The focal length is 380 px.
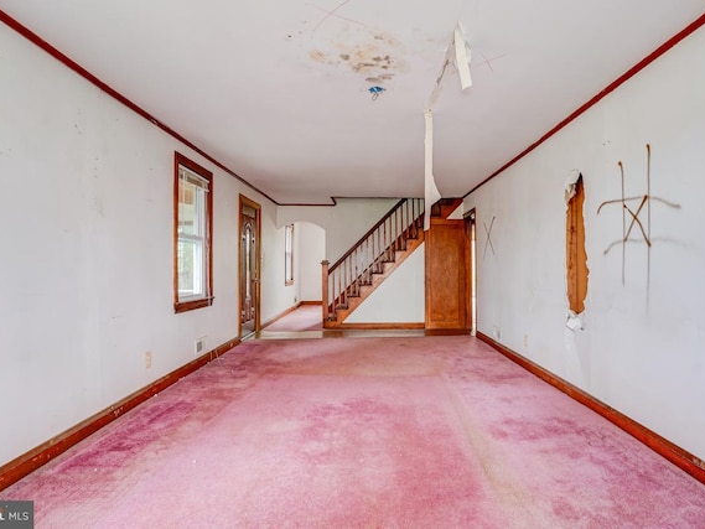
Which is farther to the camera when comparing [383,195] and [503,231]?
[383,195]

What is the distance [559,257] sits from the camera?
3615mm

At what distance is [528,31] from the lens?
6.87ft

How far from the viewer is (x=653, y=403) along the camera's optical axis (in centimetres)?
241

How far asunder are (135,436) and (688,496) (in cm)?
318

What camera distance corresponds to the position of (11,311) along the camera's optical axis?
1967mm

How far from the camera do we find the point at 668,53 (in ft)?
7.43

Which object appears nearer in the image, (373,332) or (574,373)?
(574,373)

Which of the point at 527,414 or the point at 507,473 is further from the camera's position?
the point at 527,414

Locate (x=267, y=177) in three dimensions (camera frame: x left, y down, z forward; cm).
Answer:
(124, -126, 551)

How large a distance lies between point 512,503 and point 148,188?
344cm

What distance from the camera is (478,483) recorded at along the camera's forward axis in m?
2.02

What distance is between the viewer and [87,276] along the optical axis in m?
2.53

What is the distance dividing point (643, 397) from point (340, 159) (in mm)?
3605

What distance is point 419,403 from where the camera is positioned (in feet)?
10.5

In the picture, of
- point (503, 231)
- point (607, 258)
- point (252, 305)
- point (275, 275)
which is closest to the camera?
point (607, 258)

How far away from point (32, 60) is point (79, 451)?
2311 mm

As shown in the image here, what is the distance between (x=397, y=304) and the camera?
7082 millimetres

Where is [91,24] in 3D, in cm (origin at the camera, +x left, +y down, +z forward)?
(138, -127, 199)

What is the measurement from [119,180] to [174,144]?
986mm

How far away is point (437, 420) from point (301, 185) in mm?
4271

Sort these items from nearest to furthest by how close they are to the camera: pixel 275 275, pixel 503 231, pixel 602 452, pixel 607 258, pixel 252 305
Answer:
pixel 602 452 → pixel 607 258 → pixel 503 231 → pixel 252 305 → pixel 275 275

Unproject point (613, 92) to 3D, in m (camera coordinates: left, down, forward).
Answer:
(-1.87, -1.23, 2.77)
